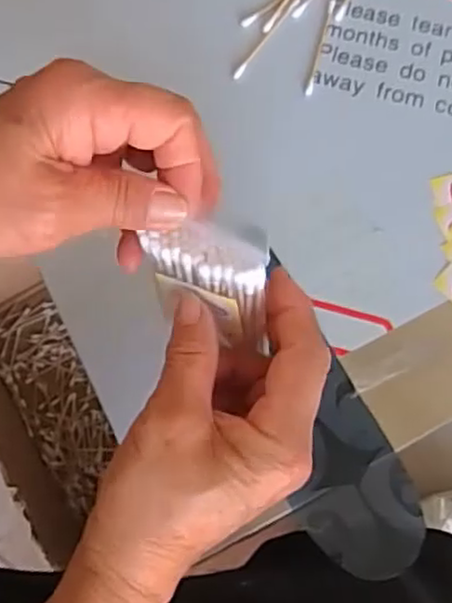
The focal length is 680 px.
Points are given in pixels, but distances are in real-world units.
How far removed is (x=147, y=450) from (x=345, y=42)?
304 mm

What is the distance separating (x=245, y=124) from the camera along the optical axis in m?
0.416

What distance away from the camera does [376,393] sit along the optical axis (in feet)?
1.194

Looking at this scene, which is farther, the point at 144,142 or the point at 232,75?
the point at 232,75

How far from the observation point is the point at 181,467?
248 mm

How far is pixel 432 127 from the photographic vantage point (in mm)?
412

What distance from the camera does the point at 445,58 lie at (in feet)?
1.398

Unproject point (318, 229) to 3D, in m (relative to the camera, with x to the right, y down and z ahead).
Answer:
(0.054, -0.042, 0.395)

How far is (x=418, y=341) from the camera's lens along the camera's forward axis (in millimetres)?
373

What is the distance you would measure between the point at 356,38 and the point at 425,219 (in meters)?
0.131

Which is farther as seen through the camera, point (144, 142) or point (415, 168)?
point (415, 168)

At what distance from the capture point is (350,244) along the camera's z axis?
0.391m

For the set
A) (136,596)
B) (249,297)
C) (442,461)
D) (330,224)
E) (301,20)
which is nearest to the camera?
(136,596)

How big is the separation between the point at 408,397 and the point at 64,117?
231 mm

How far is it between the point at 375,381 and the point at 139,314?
134 mm

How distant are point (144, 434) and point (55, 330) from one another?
0.613 m

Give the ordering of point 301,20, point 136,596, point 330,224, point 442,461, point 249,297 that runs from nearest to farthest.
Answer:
point 136,596 → point 249,297 → point 330,224 → point 301,20 → point 442,461

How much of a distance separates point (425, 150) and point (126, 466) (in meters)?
0.266

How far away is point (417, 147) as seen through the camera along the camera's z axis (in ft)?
1.337

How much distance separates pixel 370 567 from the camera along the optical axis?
33.9 cm

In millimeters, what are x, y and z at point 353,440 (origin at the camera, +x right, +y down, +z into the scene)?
(67, 72, 354)

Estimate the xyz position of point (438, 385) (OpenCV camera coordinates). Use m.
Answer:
(0.114, 0.045, 0.365)
